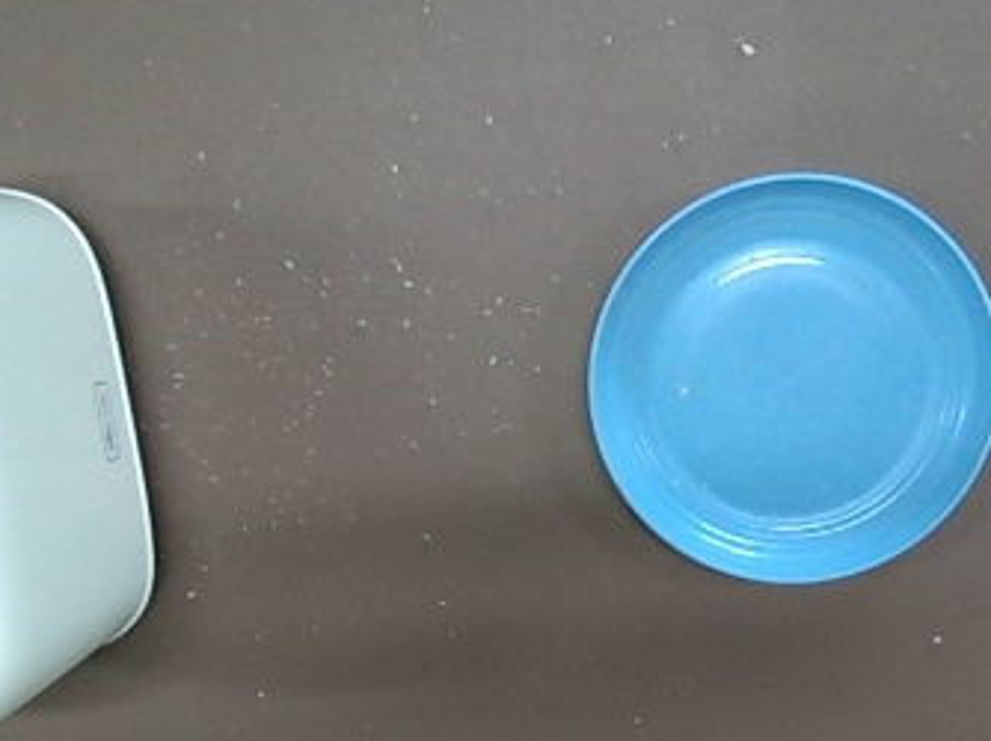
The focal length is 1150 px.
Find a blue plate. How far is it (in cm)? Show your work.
Location: (796, 354)
Edge pixels: (796, 176), (796, 582)
Span in pixels = 582 − 176 = 406 px
True span ≈ 19.6 cm
Depth = focal length × true span / span in pixels = 1150 × 19.6 / 406 = 55.5 cm
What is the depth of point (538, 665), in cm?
59.9
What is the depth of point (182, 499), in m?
0.587
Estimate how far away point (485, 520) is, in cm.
58.7
